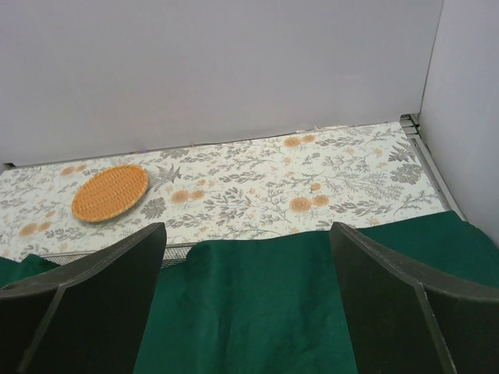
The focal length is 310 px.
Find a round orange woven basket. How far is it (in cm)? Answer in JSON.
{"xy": [111, 192], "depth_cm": 70.6}
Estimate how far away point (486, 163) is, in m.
0.468
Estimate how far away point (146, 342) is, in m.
0.417
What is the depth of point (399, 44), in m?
0.624
